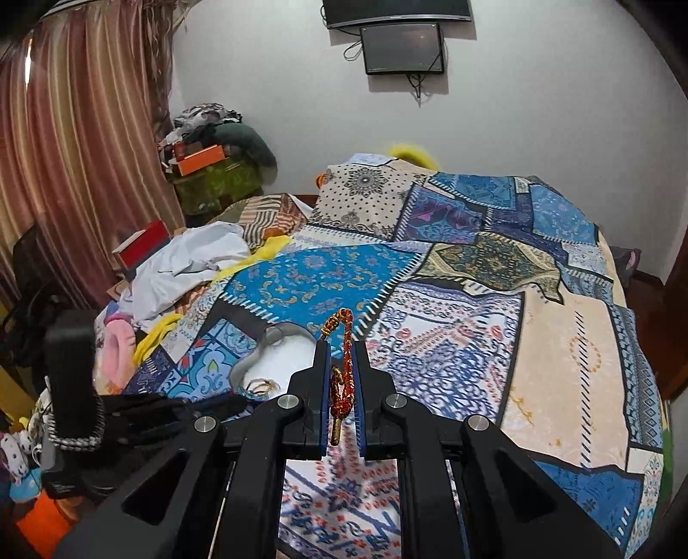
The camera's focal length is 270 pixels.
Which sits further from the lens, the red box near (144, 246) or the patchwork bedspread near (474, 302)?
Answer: It would be the red box.
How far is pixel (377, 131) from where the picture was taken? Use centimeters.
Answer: Approximately 126.7 centimeters.
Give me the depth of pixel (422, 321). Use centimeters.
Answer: Close to 29.2 centimeters.
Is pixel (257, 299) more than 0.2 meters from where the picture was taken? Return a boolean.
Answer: true
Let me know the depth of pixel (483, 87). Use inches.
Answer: That's 34.3 inches.
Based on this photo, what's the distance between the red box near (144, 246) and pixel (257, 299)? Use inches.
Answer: Estimated: 38.9 inches.
